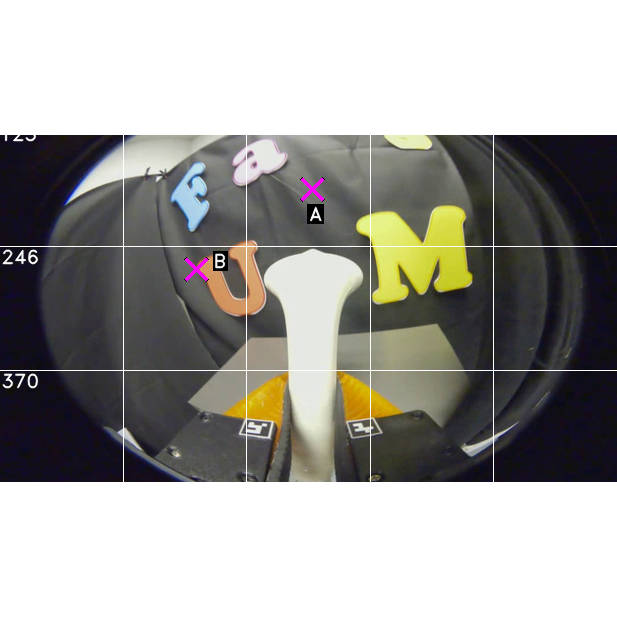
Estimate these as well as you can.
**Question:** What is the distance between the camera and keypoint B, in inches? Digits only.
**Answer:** 26

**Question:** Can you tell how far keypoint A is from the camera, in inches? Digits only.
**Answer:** 17

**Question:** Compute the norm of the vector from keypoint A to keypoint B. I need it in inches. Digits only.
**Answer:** 23

